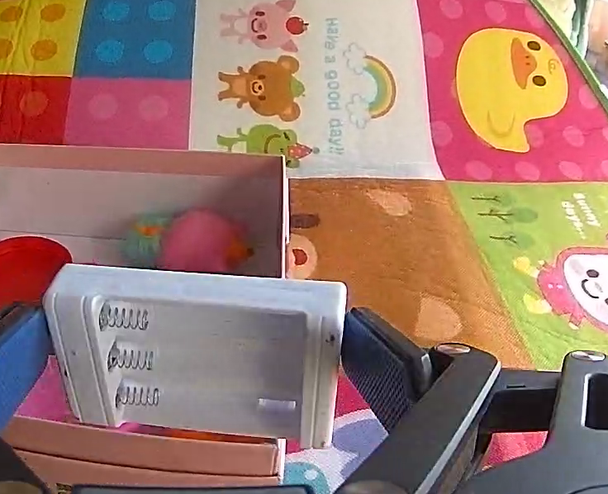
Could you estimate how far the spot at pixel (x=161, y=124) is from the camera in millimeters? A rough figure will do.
479 millimeters.

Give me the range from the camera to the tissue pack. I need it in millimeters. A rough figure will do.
Not found.

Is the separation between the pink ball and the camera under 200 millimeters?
No.

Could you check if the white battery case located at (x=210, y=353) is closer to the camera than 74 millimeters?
No.

